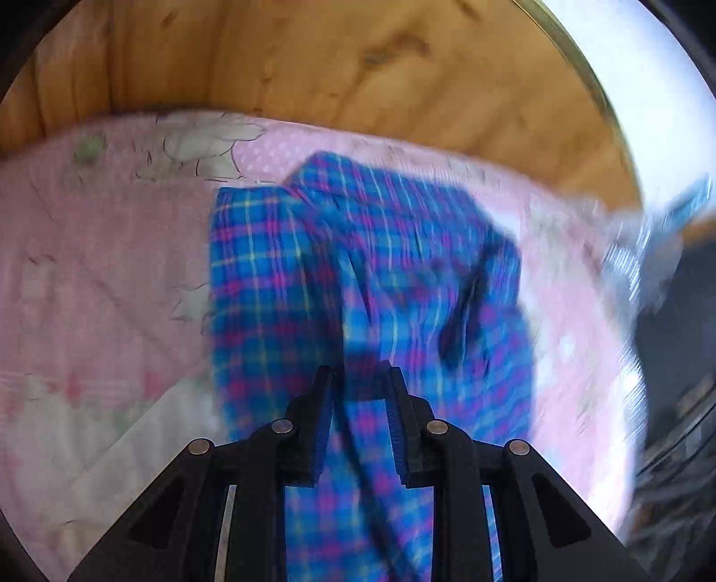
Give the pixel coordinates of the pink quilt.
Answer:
(112,277)

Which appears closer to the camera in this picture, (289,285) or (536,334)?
(289,285)

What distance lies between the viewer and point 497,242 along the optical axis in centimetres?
24.1

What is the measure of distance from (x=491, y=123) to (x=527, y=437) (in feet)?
1.07

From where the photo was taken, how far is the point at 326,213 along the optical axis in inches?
6.97

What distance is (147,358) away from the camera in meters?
0.11

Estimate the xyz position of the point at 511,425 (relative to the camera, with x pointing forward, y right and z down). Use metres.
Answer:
(0.185, 0.126, 0.104)

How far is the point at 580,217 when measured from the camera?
16.57 inches

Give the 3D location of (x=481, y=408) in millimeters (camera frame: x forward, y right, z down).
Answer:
(178, 91, 80)

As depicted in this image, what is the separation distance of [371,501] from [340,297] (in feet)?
0.39

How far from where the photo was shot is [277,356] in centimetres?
13.5

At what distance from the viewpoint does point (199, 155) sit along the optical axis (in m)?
0.16

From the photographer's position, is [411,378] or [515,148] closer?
[411,378]

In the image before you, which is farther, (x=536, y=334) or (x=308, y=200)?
(x=536, y=334)

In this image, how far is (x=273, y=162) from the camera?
18.3cm

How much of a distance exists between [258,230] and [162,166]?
0.10 meters

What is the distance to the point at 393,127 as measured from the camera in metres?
0.24

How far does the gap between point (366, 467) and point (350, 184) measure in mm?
191
